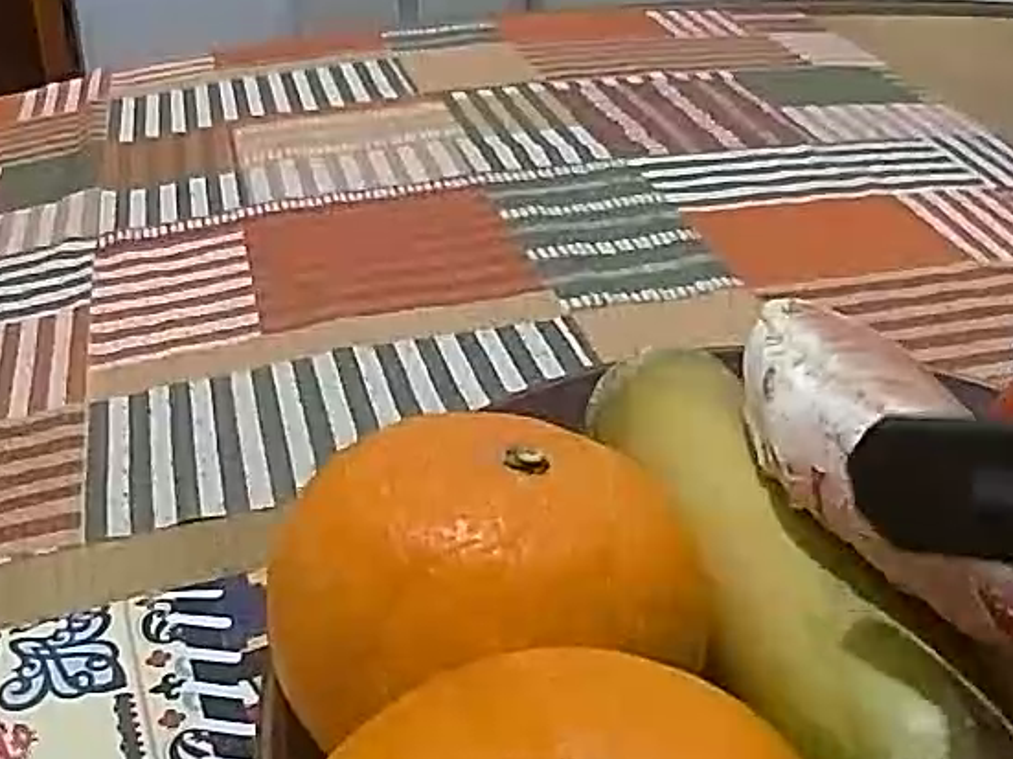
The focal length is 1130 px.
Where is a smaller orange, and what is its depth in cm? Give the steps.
Location: (453, 537)
Edge pixels: (266, 605), (680, 517)
Size in pixels = sqrt((680 - 266)**2 + (605 - 517)**2) = 423 px
True size ~ 6.1 cm
Distance = focal length * true size / size in pixels = 1130 * 6.1 / 423 = 16.3 cm
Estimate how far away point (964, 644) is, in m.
0.16
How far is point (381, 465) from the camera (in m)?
0.16
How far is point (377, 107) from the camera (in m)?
0.95
